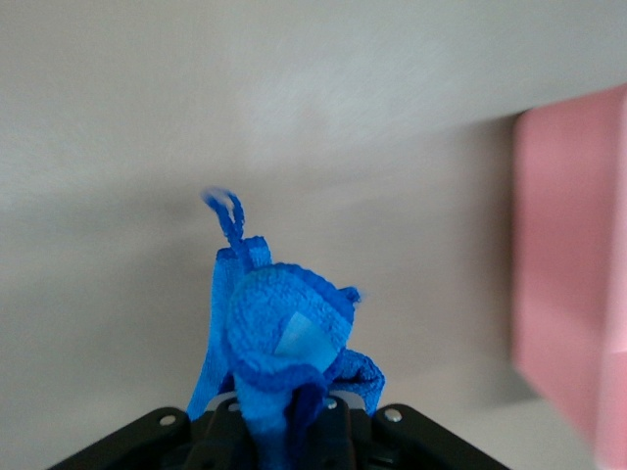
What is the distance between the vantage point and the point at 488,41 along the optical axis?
244 mm

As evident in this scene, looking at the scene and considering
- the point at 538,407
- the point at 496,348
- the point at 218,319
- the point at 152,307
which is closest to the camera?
the point at 218,319

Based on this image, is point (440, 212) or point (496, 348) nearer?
point (440, 212)

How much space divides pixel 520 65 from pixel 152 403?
35.2 centimetres

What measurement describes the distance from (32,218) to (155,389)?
14.2 cm

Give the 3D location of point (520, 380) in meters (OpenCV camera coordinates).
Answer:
(0.172, 0.121, 0.316)

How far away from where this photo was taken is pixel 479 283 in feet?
0.945

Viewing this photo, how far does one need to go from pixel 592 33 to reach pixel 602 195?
0.415 feet

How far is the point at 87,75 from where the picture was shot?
0.720ft

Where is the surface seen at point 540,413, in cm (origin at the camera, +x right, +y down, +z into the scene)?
(19.6, 15.5, 32.8)

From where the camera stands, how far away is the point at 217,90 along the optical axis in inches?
9.08

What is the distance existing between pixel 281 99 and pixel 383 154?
7.5cm

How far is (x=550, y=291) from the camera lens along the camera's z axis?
0.257 m

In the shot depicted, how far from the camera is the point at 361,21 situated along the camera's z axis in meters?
0.231

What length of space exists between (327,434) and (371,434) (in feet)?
0.061

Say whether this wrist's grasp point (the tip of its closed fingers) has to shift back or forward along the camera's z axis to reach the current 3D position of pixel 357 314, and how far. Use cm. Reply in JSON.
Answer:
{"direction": "forward", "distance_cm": 11.7}

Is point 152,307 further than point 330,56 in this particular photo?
Yes

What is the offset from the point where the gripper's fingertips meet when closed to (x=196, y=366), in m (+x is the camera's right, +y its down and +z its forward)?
(-0.076, 0.035, 0.111)

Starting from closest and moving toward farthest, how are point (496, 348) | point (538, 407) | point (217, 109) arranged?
1. point (217, 109)
2. point (496, 348)
3. point (538, 407)

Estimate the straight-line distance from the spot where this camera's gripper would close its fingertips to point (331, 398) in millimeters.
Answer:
47

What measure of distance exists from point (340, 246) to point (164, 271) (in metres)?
0.121

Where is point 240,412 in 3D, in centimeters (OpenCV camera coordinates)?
(-2.3, 5.3, 11.3)

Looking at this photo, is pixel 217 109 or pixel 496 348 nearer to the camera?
pixel 217 109

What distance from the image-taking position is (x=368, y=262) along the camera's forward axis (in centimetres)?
27.2

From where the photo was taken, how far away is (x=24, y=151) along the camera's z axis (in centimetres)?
22.5

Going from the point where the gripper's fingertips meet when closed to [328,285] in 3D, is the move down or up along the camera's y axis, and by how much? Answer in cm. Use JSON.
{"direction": "up", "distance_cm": 4.4}

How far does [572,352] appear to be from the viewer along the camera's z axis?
0.802 ft
